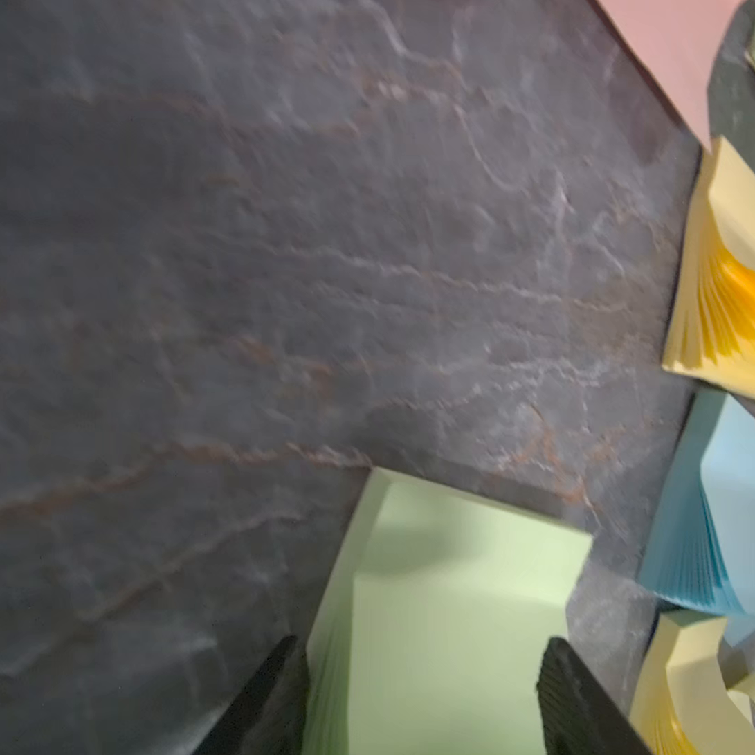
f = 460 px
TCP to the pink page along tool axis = 4.3 inches
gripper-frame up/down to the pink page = 4.7 inches up
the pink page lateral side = Right
